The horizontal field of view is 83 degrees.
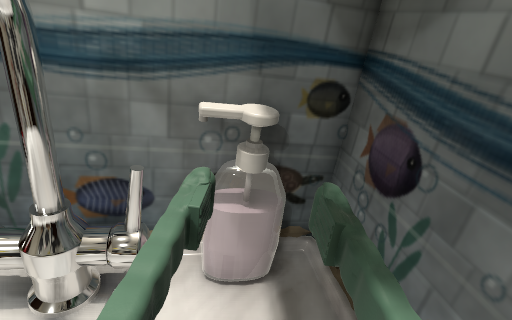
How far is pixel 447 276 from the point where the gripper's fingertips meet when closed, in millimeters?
128

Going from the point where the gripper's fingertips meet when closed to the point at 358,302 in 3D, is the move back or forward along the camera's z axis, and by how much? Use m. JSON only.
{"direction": "back", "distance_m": 0.062}

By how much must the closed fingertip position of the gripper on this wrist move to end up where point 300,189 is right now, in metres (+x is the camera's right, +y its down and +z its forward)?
(0.047, 0.009, 0.159)

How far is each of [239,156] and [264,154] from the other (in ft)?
0.070

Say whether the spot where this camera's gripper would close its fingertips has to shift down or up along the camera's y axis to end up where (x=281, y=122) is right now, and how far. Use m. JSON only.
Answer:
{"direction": "up", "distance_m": 0.062}

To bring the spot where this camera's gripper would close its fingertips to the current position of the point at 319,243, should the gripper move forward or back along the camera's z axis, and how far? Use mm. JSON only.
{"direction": "back", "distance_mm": 19}

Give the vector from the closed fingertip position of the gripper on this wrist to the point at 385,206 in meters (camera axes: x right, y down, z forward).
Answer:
(0.104, 0.014, 0.070)

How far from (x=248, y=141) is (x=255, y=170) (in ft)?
0.082

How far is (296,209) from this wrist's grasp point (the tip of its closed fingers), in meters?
0.180

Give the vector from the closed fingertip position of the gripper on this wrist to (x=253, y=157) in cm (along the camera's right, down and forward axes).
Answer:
(-0.6, -2.7, 6.5)

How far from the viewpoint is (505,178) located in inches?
6.06

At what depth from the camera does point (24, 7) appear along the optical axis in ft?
0.528

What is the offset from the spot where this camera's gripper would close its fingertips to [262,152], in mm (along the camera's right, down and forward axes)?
(1, -31, 67)

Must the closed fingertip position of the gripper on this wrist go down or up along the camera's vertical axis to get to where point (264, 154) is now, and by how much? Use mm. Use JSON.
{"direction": "up", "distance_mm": 29}

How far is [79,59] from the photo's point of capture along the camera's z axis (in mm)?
234

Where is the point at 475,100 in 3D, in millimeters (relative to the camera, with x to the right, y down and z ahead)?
(129, -35, 172)

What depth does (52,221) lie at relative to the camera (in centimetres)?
21.4

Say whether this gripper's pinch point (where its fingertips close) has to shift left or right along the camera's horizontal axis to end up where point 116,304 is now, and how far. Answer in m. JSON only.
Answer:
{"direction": "left", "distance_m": 0.044}

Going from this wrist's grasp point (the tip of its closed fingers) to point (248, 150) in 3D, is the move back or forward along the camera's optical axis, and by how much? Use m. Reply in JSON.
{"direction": "forward", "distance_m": 0.066}

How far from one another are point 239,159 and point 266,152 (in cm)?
2.4
